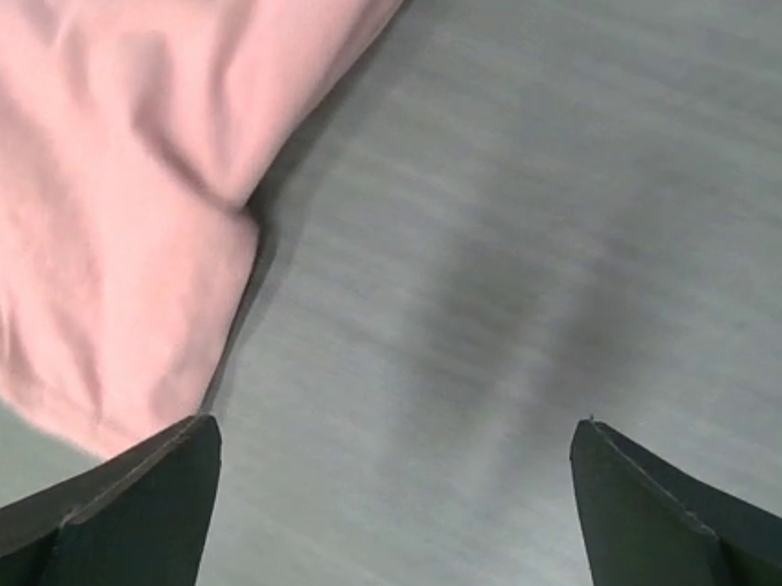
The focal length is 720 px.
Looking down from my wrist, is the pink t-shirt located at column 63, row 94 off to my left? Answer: Yes
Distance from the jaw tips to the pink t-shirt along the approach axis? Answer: ~0.135 meters
